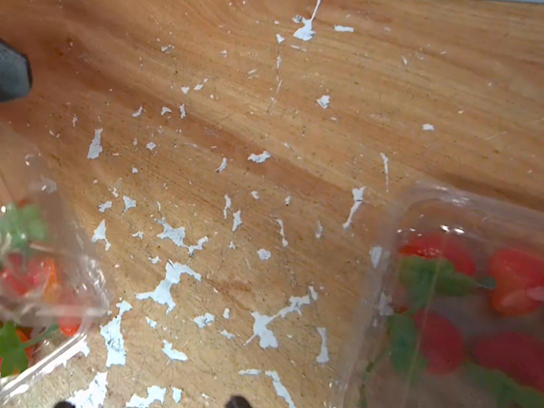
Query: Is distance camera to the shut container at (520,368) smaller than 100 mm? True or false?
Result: false
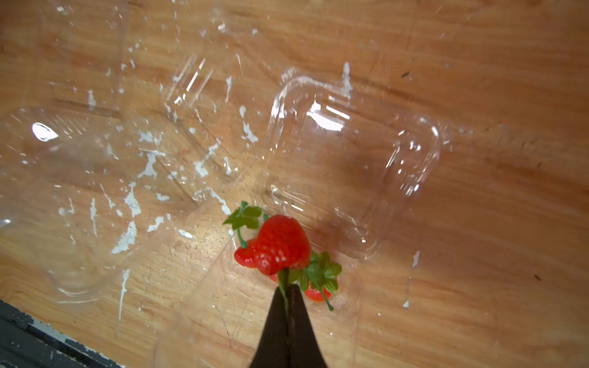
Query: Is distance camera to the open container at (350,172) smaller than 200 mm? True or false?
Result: true
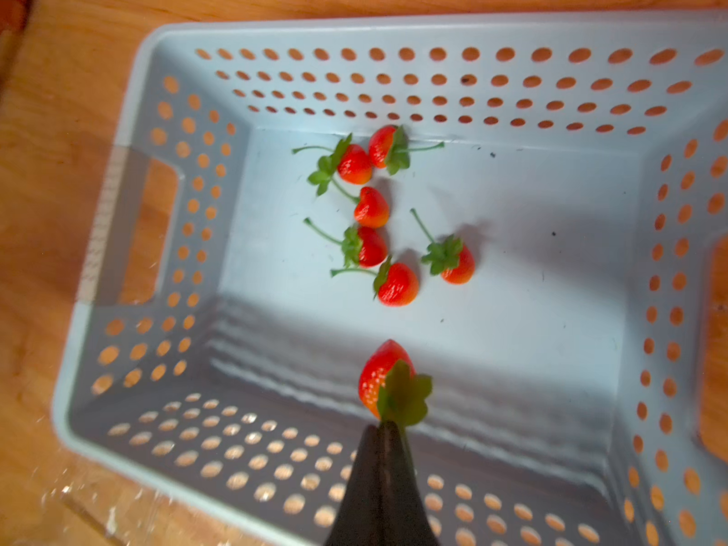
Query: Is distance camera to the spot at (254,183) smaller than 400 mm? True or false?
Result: true
